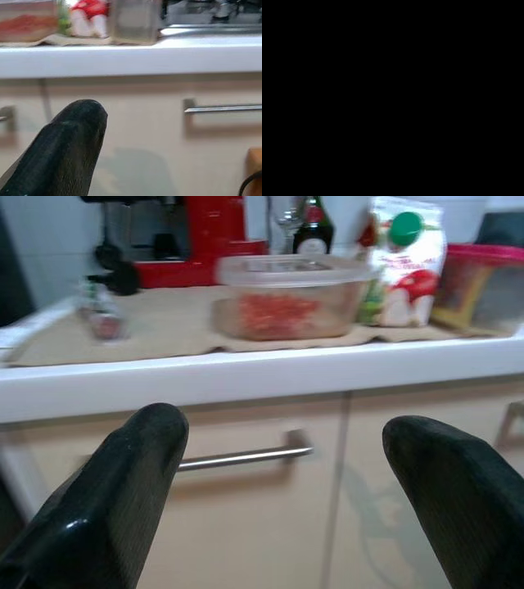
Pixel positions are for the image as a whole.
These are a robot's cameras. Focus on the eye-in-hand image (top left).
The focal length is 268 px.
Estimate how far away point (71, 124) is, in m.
0.074
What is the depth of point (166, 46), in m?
0.334
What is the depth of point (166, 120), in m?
0.377
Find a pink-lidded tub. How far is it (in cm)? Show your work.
Pixel: (133, 11)
Opposite edges: (107, 12), (161, 12)
Size in the image = 161 - 107 = 54 px
Actual size: about 6.3 cm
Distance = focal length * actual size / size in the image = 268 * 6.3 / 54 = 31.3 cm
